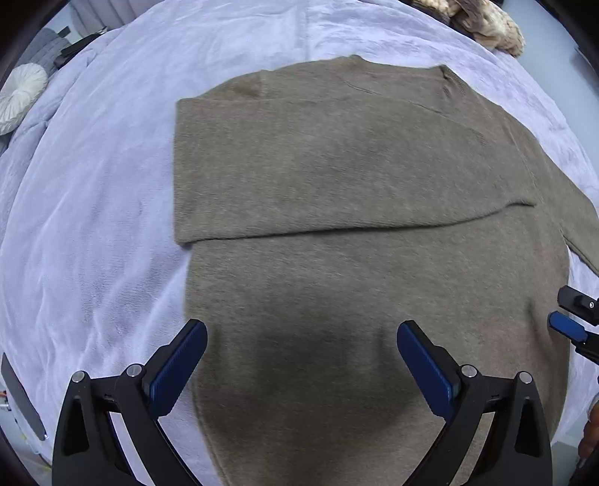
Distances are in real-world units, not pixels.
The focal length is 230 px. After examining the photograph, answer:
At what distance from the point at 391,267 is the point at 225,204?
0.433 ft

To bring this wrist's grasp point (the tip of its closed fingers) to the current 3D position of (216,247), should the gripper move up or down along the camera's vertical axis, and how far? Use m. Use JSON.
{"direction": "up", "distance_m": 0.039}

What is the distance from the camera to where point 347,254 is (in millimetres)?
158

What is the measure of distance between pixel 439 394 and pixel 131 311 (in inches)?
8.20

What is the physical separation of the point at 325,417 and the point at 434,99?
33.8cm

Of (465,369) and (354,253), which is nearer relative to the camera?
(465,369)

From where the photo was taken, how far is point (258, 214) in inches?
6.40

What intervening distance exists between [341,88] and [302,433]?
1.047 ft

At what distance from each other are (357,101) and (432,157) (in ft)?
0.308

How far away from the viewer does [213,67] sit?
207 mm

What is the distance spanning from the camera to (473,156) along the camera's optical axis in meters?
0.180

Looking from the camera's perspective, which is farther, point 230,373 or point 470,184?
point 470,184

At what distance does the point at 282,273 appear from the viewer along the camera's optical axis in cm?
15.4

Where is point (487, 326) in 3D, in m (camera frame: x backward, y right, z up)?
(-0.144, 0.160, -0.064)

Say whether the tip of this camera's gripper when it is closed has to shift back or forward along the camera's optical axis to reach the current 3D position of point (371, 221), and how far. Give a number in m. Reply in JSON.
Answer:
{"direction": "forward", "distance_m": 0.033}

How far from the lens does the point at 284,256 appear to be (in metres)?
0.156

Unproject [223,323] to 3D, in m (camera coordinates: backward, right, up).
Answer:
(-0.145, -0.054, -0.048)

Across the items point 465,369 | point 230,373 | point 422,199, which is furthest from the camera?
point 422,199

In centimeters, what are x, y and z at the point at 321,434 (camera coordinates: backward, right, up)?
(-12.8, 1.3, -13.2)

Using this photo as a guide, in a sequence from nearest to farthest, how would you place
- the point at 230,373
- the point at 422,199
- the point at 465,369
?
the point at 465,369
the point at 230,373
the point at 422,199

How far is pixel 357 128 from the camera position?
18.3 cm

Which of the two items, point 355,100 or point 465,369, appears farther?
point 355,100

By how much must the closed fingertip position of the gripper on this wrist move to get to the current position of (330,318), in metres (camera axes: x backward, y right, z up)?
(-0.018, 0.018, -0.009)

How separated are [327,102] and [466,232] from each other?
0.179m

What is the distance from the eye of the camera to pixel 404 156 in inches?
6.98

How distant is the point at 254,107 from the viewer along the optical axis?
191mm

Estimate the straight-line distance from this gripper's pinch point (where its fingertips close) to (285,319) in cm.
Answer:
2.2
